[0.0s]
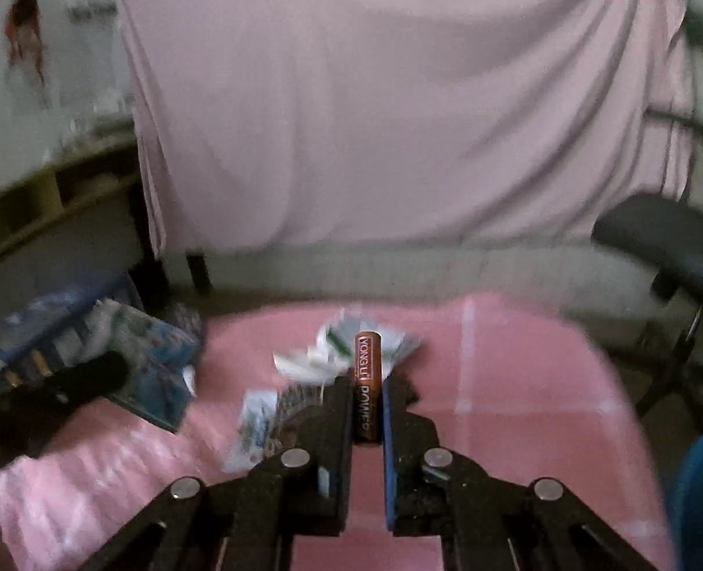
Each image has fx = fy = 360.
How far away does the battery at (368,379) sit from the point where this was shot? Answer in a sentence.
It's about 11.7cm away.
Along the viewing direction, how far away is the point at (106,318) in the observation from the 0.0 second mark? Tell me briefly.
15.3cm from the camera.
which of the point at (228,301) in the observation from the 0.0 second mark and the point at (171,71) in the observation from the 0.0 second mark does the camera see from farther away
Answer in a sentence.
That's the point at (228,301) in the observation from the 0.0 second mark.
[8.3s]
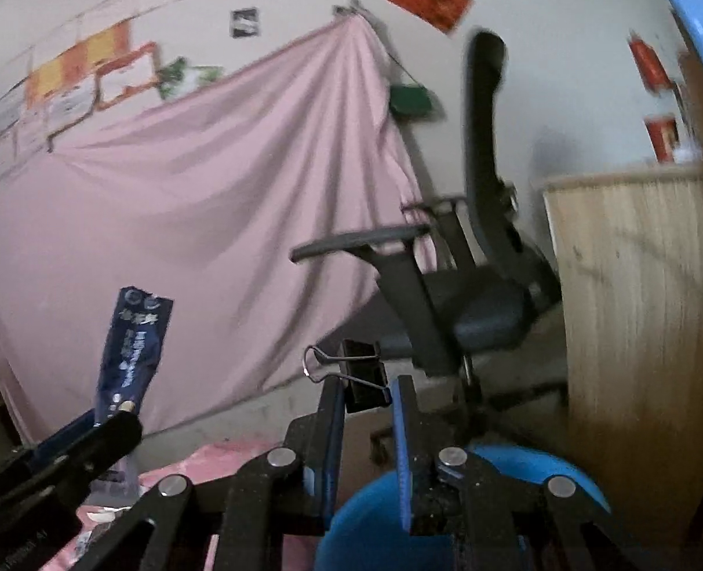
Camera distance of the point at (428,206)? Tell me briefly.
Looks like 97.9cm.
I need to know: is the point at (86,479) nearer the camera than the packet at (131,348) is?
Yes
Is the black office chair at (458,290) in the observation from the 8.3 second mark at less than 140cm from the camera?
Yes
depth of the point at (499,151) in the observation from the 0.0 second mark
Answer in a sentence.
That's 87.5cm.
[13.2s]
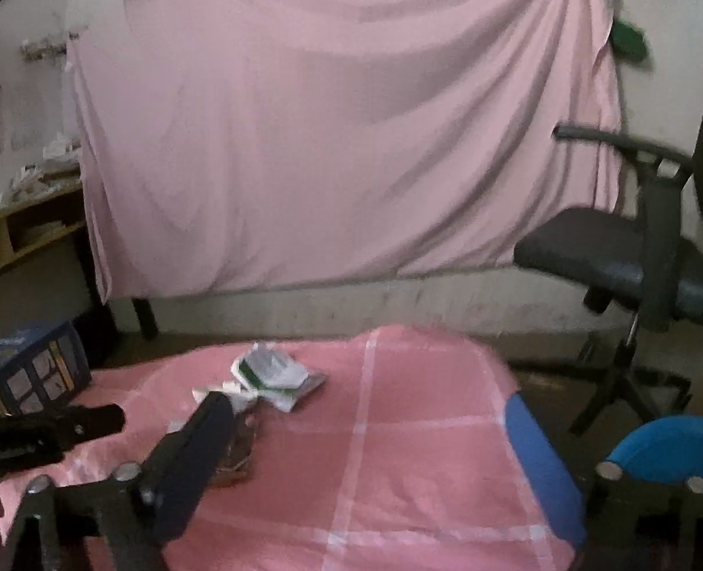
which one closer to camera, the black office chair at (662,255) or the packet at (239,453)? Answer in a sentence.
The nearer one is the packet.
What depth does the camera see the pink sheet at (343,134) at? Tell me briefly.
Somewhere near 95.6cm.
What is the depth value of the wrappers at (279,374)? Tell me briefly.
Depth: 29.1cm.
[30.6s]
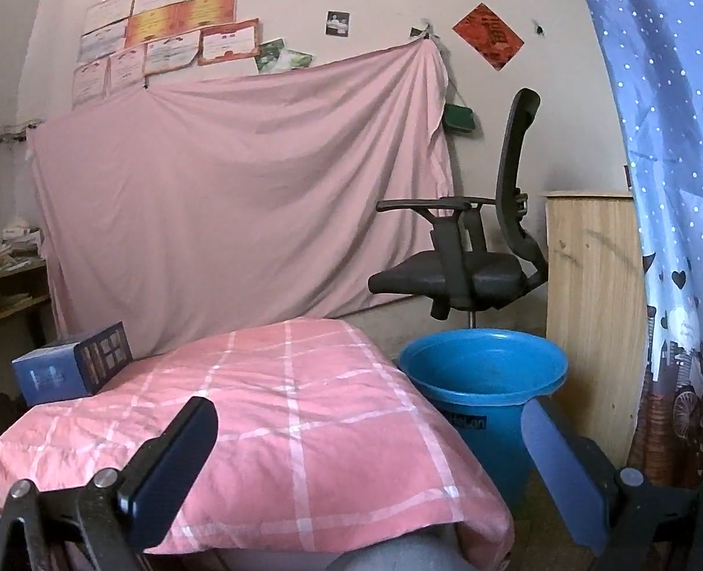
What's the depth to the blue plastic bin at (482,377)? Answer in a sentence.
The camera is 61.2cm from the blue plastic bin at (482,377).
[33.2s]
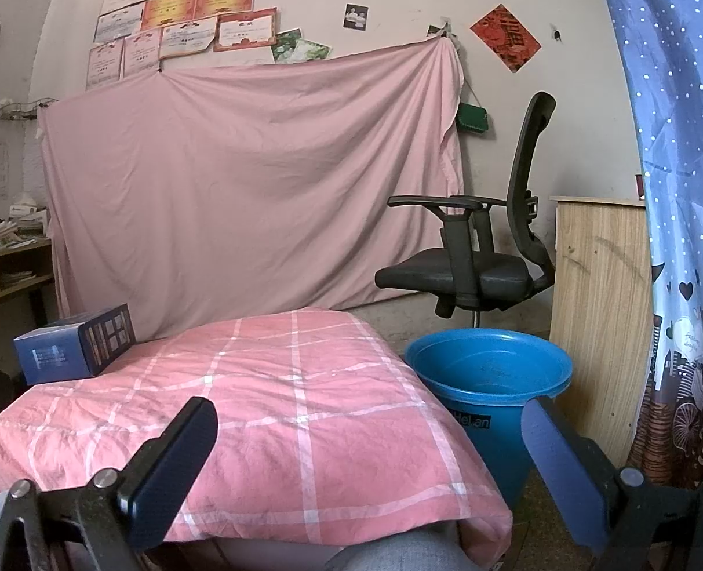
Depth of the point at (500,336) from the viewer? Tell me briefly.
Approximately 59.8cm.
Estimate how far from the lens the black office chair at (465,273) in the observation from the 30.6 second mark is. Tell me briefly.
Somewhere near 81.6cm.
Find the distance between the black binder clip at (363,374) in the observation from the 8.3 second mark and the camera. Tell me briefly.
Close to 12.4cm.
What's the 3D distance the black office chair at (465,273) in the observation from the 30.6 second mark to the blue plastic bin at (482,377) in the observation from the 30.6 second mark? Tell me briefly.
About 28.7cm.
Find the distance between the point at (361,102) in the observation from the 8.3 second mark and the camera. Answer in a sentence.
I'd say 108.0cm.
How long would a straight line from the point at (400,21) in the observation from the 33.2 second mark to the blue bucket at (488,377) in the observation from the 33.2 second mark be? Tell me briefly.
Around 153.4cm.
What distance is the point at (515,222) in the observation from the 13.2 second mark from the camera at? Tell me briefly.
Roughly 96.6cm.
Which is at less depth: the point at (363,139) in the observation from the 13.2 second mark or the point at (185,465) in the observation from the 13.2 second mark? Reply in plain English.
Should be the point at (185,465) in the observation from the 13.2 second mark.
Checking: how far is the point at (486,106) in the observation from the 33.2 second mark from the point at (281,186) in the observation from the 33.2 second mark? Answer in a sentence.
I'd say 99.7cm.
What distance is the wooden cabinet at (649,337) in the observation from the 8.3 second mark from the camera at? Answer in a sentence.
It's 39.8cm away.
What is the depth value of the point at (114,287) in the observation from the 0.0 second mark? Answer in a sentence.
It's 27.9cm away.
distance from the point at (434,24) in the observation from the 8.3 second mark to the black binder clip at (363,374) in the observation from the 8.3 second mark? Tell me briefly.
Around 154.5cm.
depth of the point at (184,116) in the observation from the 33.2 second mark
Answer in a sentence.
It's about 121.5cm away.
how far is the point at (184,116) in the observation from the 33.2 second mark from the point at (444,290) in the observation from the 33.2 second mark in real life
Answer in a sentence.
It's about 120.2cm.
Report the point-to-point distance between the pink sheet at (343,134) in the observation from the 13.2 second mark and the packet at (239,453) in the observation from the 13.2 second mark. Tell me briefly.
~92.4cm
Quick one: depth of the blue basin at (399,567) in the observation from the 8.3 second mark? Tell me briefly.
31.9cm, roughly.
